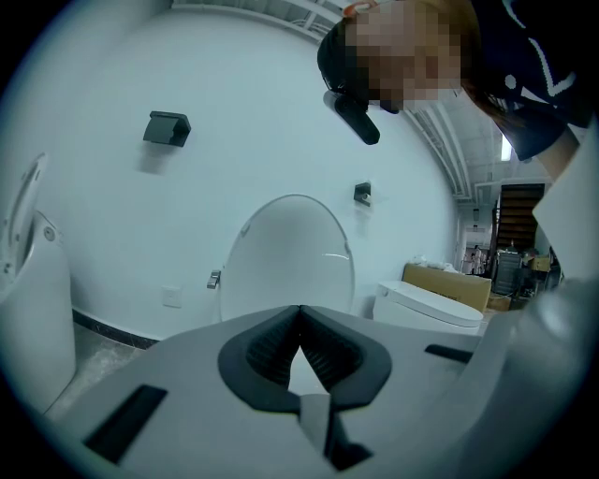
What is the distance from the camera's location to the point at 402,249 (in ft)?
4.06

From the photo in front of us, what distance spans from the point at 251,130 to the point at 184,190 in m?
0.44

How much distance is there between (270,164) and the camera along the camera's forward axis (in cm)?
66.1

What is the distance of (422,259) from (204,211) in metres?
1.89

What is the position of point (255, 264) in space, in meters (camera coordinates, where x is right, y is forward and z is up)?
(-0.103, 0.328, -0.065)

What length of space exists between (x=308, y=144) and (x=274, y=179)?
32.0 cm

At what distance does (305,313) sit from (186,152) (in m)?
0.79

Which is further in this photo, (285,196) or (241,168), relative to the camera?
(241,168)

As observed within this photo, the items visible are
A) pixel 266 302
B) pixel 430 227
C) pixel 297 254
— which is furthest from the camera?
pixel 430 227

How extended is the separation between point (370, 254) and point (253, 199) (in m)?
0.90

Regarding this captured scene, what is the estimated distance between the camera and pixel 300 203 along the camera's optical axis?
40.4cm

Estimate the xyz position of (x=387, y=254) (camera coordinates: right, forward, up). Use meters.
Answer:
(0.781, 1.118, -0.155)

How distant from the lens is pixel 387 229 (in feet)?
3.59

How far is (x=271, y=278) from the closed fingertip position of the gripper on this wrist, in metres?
0.25

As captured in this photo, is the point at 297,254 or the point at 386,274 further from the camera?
the point at 386,274

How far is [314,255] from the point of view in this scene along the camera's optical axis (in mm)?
393

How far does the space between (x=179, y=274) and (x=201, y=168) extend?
48.4 cm

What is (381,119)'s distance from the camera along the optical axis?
1.07 m

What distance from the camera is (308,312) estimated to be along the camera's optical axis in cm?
9.7

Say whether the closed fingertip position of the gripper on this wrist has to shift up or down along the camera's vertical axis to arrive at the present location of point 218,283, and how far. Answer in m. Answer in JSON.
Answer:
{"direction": "down", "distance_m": 0.065}

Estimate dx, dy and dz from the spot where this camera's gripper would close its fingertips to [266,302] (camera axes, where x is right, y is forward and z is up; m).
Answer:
(-0.088, 0.216, -0.108)

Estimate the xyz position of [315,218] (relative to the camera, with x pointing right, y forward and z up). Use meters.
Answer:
(0.050, 0.414, 0.056)

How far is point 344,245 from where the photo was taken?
43.0 centimetres

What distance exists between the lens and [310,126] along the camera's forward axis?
29.43 inches

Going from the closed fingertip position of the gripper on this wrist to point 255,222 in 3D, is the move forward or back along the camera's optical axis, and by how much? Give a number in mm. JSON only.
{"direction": "forward", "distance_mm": 232}

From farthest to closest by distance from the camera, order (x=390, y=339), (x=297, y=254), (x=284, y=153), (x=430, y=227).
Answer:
1. (x=430, y=227)
2. (x=284, y=153)
3. (x=297, y=254)
4. (x=390, y=339)
